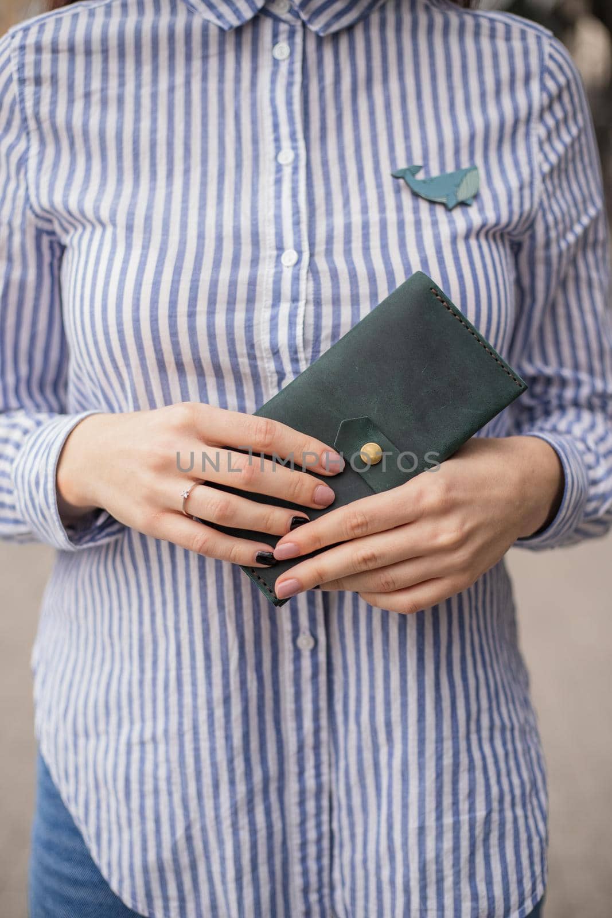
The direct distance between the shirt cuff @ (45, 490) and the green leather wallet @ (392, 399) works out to 223 mm.
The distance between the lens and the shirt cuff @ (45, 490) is 658 mm.
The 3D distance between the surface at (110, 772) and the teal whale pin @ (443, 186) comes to 421 mm.
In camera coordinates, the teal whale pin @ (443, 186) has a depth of 666 mm.
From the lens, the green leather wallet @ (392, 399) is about 599 mm away.
